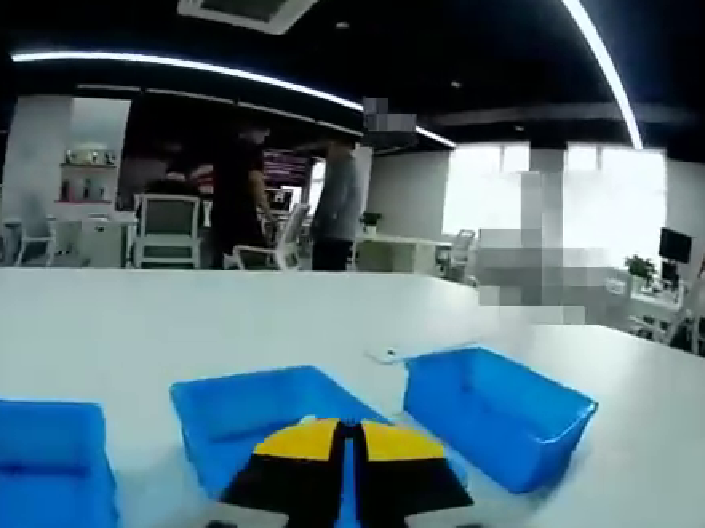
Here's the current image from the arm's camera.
pixel (555, 368) or pixel (67, 125) nearer to camera
Pixel (555, 368).
From where this photo was taken, how far away is pixel (223, 15)? (Unit: feet) Say it as you would aloud.
Six feet.
Work out how far pixel (59, 184) is from the camera's viewpoint. (Unit: feet) Say it as you would aloud.
Eight feet.
how far away is pixel (558, 135) from the camera in this shot
(Unit: feet) Say it as you would aloud.
Thirteen feet.
Distance, pixel (555, 368) to pixel (223, 15)? (Unit: feet) Say it as you would aloud.
Nine feet.
Judging from the image, how far is pixel (558, 135) from pixel (365, 372)? (Unit: feet) Say it as you would aloud.
Sixteen feet.
Less than 0.86 feet from the camera: is that where pixel (267, 351) is? Return a boolean.
False
